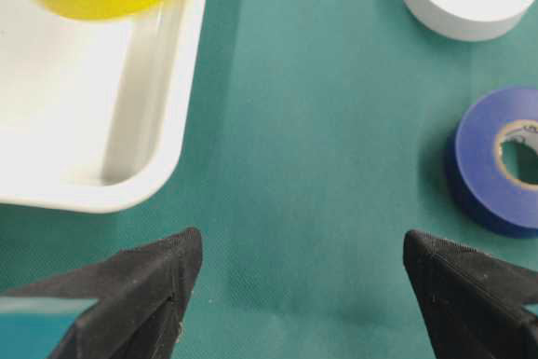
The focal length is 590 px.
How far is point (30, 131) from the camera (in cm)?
28.2
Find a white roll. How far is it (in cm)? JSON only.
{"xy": [472, 20], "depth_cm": 30.4}
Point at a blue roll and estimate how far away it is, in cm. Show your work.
Position in the image: (532, 117)
Endpoints: (520, 88), (520, 237)
Size in pixels = 237 − 88 = 149 px
Actual size ≈ 7.5 cm
Distance = focal length × actual size / size in pixels = 590 × 7.5 / 149 = 29.7 cm
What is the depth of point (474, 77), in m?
0.32
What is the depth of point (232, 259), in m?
0.27
